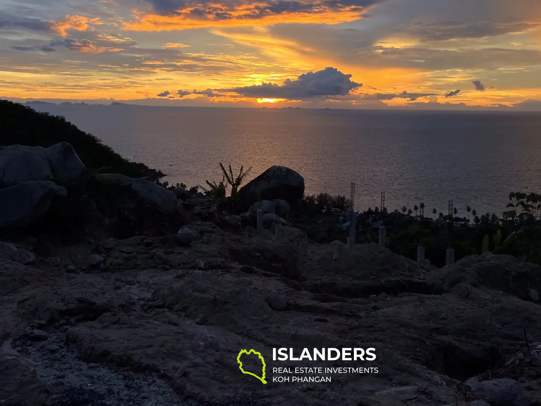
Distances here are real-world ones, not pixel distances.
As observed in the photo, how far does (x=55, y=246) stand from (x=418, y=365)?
30.3 feet

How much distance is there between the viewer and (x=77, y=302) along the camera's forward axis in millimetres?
9326

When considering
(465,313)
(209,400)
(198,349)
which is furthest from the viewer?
(465,313)

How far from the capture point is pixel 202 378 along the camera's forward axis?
665cm

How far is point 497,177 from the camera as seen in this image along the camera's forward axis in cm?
6658

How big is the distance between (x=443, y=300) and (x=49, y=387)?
22.4 ft

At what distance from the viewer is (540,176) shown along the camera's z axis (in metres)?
66.9

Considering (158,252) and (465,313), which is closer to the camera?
(465,313)

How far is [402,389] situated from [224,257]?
6.84m

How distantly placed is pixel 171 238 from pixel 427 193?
4456 cm

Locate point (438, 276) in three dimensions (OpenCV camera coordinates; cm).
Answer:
(364, 160, 1186)

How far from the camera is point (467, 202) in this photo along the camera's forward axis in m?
49.6

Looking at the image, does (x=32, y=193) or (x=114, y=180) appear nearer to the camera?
(x=32, y=193)

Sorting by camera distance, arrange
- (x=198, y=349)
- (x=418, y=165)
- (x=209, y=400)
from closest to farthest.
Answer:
1. (x=209, y=400)
2. (x=198, y=349)
3. (x=418, y=165)

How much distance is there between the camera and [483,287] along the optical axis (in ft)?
37.2

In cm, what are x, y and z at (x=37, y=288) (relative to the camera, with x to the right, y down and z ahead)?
(-421, 154, 1040)

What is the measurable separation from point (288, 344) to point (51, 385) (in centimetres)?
305

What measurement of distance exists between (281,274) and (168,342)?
5.09m

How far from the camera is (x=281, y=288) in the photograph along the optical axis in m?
10.6

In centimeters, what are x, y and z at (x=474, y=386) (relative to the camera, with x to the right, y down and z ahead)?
(241, 216, 649)

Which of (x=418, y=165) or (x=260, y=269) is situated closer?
(x=260, y=269)

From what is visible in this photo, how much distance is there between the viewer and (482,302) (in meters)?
9.96

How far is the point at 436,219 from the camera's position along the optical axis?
3782cm
